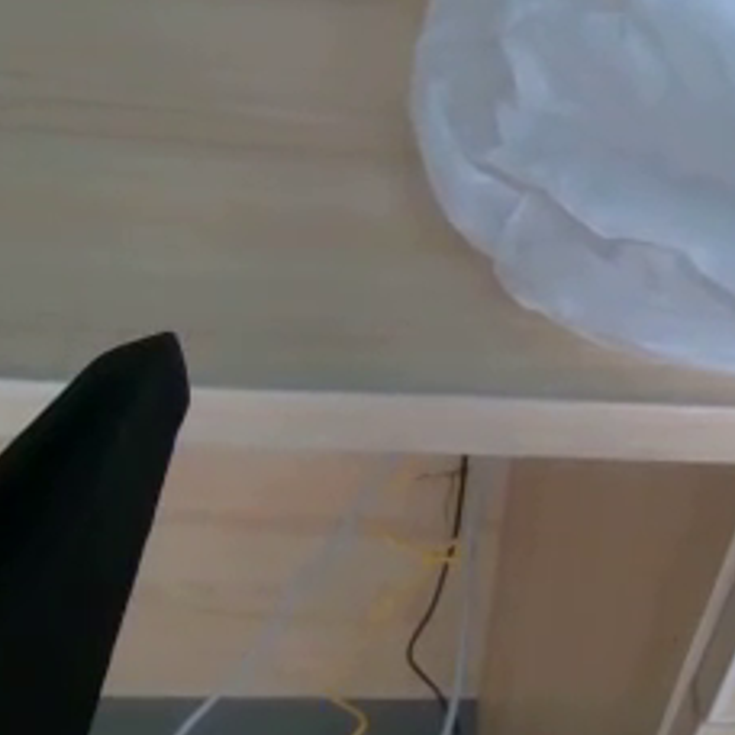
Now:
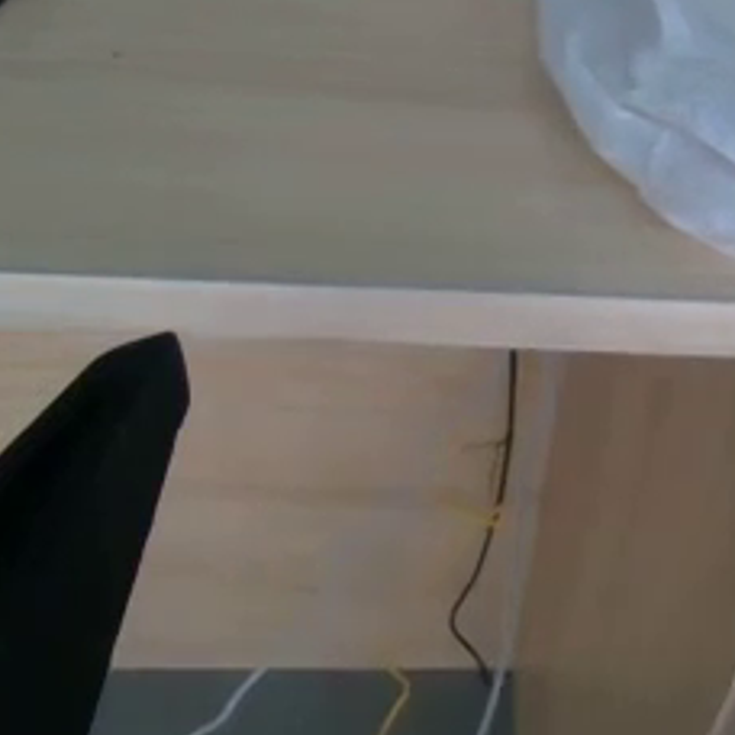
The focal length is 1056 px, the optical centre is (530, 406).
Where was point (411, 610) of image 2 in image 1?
[365, 641]
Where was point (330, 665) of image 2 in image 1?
[288, 694]
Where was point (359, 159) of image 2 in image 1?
[190, 225]
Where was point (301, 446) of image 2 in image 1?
[248, 475]
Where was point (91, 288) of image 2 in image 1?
out of view
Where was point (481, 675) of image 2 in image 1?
[440, 707]
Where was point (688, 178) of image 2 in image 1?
[545, 254]
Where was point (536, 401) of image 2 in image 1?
hidden
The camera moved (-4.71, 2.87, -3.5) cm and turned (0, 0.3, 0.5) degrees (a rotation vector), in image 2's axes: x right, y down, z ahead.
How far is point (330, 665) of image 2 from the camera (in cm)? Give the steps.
Same point in image 1: (288, 694)
Lens distortion: small
With the camera's turn undone = (288, 694) rotated by (0, -0.3, -0.5) degrees = (285, 696)
Parallax in x = 285 − 330 = -45 px
Pixels from centre = 285 − 530 = -245 px
Depth = (focal length × move right − pixels from centre × move ahead) ÷ parallax = (1056 × (-4.71) − (-245) × (-3.5)) ÷ (-45) = (-4973.76 − 857.5) ÷ (-45) = -5831.26 ÷ (-45) = 129.6 cm
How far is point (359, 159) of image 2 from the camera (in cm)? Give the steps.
Same point in image 1: (190, 225)
Lens distortion: small
With the camera's turn undone = (190, 225) rotated by (0, -0.3, -0.5) degrees = (182, 228)
Parallax in x = 182 − 359 = -177 px
Pixels from centre = 182 − 530 = -348 px
Depth = (focal length × move right − pixels from centre × move ahead) ÷ parallax = (1056 × (-4.71) − (-348) × (-3.5)) ÷ (-177) = (-4973.76 − 1218) ÷ (-177) = -6191.76 ÷ (-177) = 35.0 cm
